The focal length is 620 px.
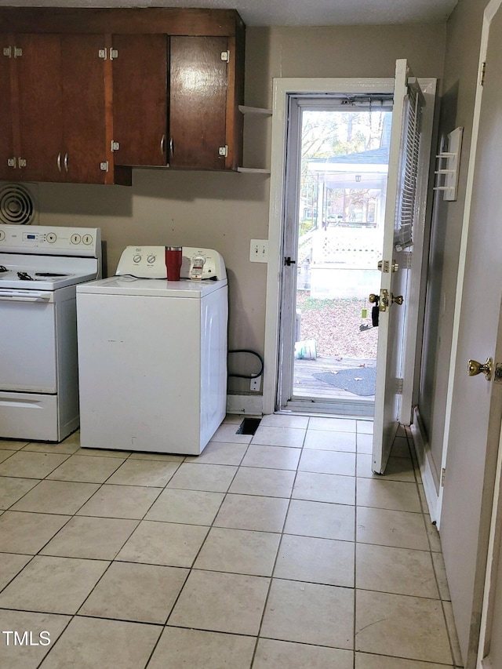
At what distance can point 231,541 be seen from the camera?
2.42 metres

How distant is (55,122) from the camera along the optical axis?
3510 mm

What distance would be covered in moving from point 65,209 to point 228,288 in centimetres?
114

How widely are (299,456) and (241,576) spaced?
3.83 ft

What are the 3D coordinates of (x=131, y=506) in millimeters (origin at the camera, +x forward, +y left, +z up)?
(2689, 515, -740)

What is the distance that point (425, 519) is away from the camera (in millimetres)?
2646

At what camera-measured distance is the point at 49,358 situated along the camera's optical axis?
131 inches

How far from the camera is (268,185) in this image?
12.3 feet

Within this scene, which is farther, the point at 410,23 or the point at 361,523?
the point at 410,23

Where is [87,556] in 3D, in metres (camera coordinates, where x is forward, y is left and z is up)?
(2.29, 0.60, -0.81)

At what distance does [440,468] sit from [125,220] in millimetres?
2365

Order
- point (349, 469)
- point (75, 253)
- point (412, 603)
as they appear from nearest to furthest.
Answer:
1. point (412, 603)
2. point (349, 469)
3. point (75, 253)

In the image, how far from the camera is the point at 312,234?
4.02 meters

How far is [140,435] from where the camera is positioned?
3275 mm

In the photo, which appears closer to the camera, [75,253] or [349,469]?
[349,469]

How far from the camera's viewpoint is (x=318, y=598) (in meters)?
2.08

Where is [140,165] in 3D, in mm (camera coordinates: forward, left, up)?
(3502, 622, 950)

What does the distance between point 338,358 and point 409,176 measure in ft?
4.83

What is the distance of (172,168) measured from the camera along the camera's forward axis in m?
3.58

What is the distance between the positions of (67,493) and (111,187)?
1.94 m

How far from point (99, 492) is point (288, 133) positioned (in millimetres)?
2362

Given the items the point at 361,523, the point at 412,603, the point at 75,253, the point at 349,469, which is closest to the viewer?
the point at 412,603

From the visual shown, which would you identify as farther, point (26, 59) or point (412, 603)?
point (26, 59)
